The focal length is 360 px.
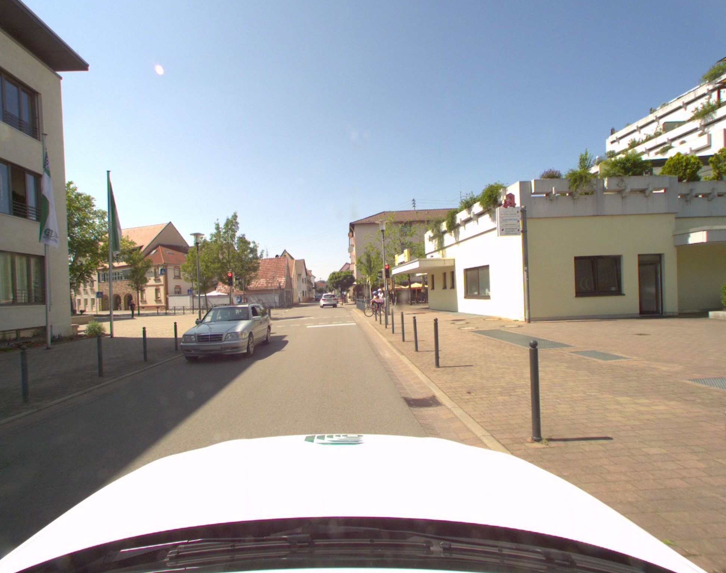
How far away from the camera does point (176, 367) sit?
25.8 ft

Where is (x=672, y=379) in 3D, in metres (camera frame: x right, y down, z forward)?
(4.42, 1.35, 5.66)

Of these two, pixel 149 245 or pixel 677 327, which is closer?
pixel 677 327

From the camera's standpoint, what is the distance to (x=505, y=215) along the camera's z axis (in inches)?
548

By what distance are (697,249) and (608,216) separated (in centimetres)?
477

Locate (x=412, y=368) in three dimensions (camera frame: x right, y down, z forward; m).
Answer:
(0.94, 1.64, 7.31)

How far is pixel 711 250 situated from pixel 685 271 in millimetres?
1392

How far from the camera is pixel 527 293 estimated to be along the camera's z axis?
1391 cm

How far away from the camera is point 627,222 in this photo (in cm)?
1495

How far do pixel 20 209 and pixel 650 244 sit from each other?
82.5 feet

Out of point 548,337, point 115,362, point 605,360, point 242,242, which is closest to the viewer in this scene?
point 605,360

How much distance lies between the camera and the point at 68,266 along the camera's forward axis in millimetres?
14673

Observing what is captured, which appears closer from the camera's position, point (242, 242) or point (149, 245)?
point (242, 242)

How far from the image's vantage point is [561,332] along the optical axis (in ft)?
35.9

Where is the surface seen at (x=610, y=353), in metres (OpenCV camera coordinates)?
(4.94, 1.36, 7.79)

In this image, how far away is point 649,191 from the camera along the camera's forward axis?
14.8 metres

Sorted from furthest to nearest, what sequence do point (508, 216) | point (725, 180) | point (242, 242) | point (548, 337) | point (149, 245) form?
point (149, 245), point (242, 242), point (725, 180), point (508, 216), point (548, 337)

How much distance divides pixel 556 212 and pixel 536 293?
3.14 meters

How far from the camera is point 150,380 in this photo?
667 centimetres

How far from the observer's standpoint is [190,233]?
1573cm

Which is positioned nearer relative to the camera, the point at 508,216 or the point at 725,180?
the point at 508,216

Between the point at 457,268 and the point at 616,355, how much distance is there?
44.0 ft

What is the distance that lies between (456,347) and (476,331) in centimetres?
268
